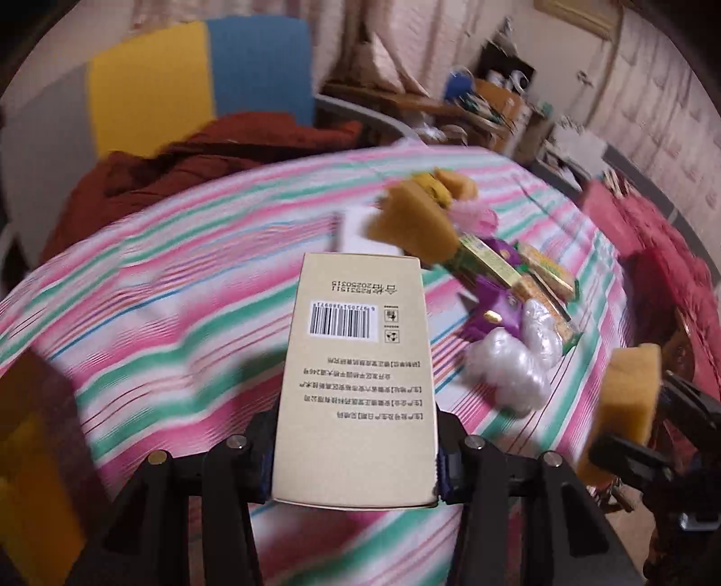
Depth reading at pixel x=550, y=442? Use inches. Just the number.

6.6

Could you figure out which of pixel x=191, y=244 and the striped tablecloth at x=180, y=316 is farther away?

pixel x=191, y=244

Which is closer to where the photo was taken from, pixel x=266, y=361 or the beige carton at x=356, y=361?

beige carton at x=356, y=361

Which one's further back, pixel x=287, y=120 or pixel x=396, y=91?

pixel x=396, y=91

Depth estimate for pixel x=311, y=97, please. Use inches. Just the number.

30.5

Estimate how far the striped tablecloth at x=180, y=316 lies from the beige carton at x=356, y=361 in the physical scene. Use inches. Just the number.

6.9

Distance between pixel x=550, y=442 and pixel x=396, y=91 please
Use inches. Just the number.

54.2

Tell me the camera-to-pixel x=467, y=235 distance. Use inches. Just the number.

10.5

